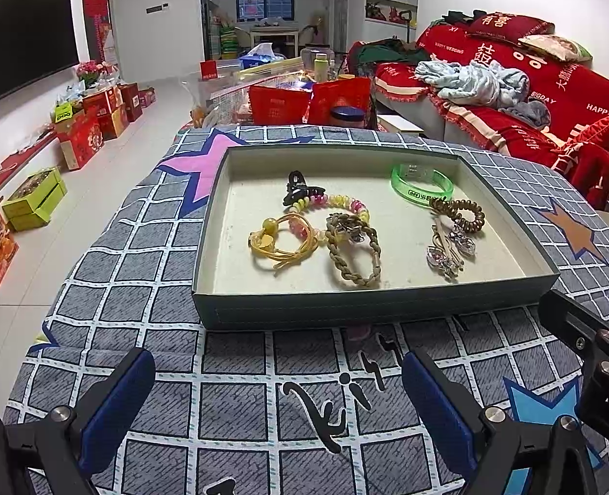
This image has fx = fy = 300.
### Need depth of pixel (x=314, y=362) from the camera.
Looks like 0.168 m.

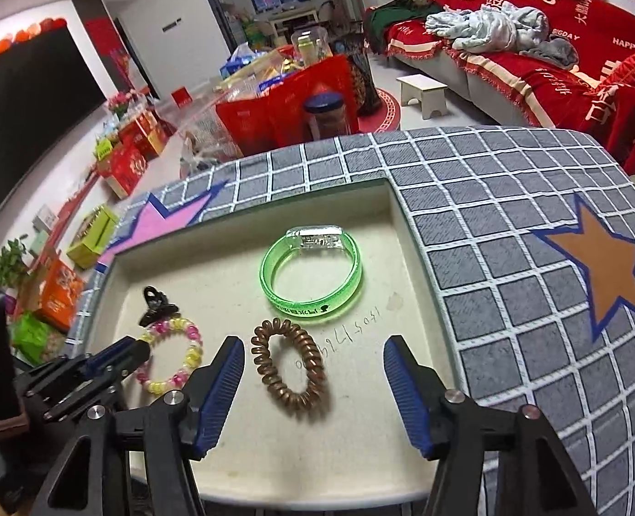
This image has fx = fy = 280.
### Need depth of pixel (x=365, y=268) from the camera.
Looks like 0.202 m.

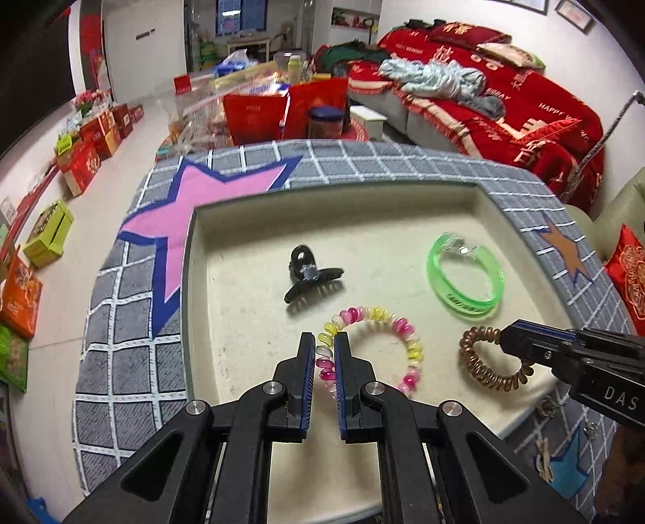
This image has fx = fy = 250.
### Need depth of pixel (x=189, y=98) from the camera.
Looks like 0.497 m.

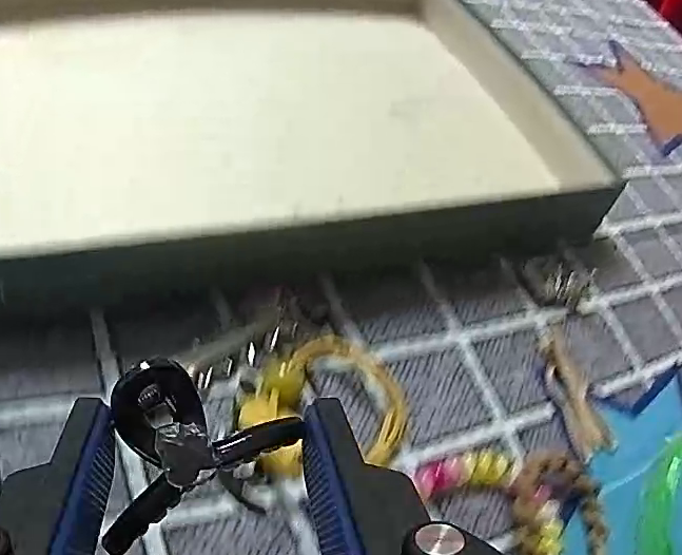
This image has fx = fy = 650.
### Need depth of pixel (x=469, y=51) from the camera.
Looks like 0.376 m.

